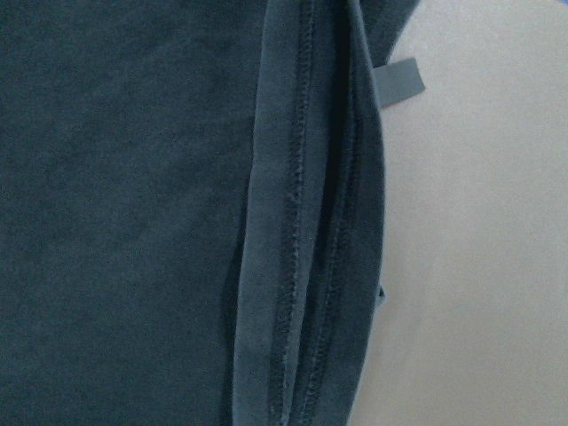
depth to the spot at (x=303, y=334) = 17.3 cm
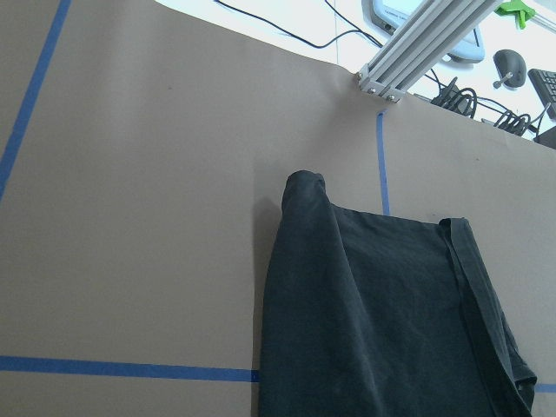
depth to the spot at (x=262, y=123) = 47.3 cm
